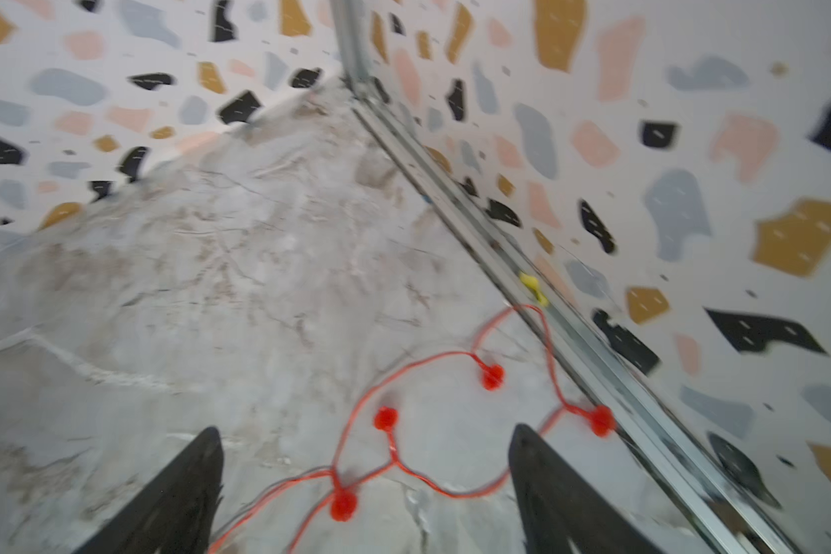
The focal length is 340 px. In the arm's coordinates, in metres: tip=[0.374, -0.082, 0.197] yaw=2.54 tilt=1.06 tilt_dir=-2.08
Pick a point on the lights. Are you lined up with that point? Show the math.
Lights: pixel (385, 419)
Where the gripper would land if it went straight down: (404, 473)
Offset right in the picture ≈ -0.013 m
Offset up in the picture ≈ 0.033 m
Picture right, in the arm's axes = (cos(yaw), sin(yaw)) = (cos(2.54), sin(2.54)) = (-0.824, 0.566)
Picture up, in the arm's axes = (-sin(yaw), cos(yaw)) = (-0.566, -0.824)
Move = offset right · picture right + offset up · picture up = -0.013 · (-0.824, 0.566) + 0.033 · (-0.566, -0.824) = (-0.008, -0.035) m
Goal = tip + move = (0.374, -0.082) + (-0.008, -0.035) = (0.366, -0.117) m
Length of the move = √((-0.008)² + (-0.035)²) = 0.036 m
Lined up (within 0.02 m)? 0.036 ≥ 0.02, so no
